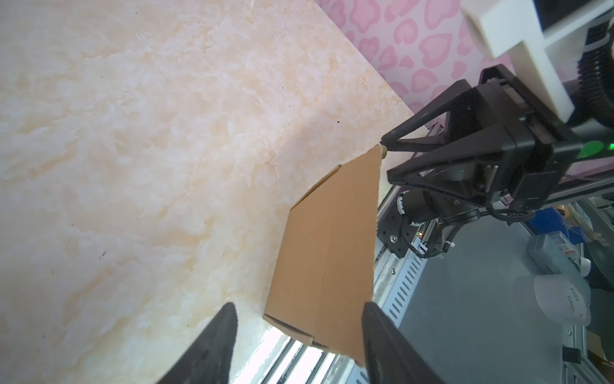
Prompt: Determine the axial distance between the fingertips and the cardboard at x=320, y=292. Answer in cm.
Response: 6.4 cm along the approach axis.

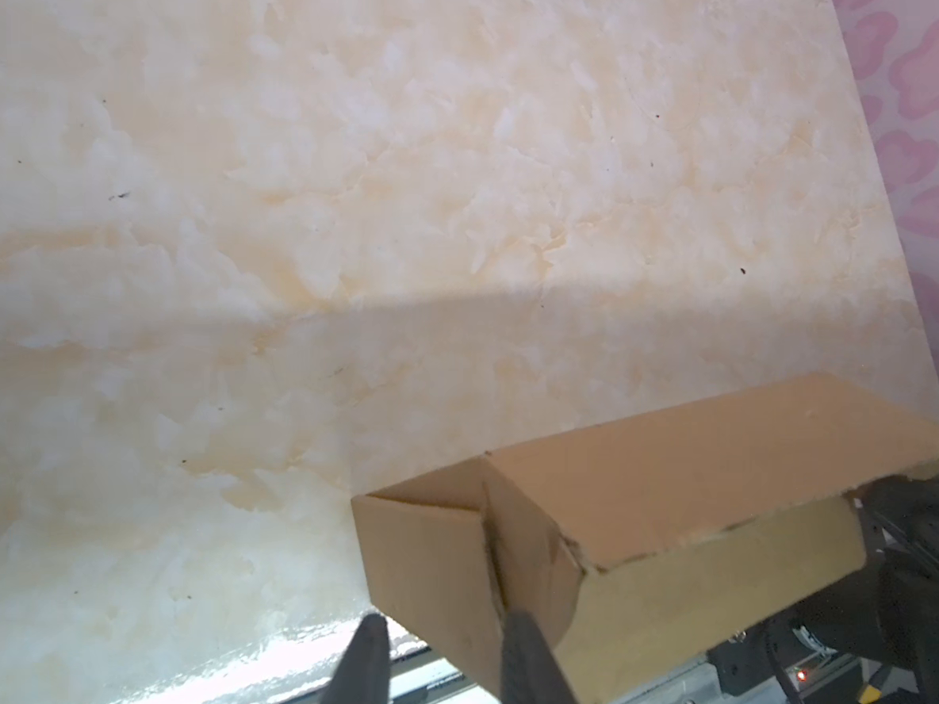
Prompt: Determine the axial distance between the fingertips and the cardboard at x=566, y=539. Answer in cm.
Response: 2.6 cm along the approach axis.

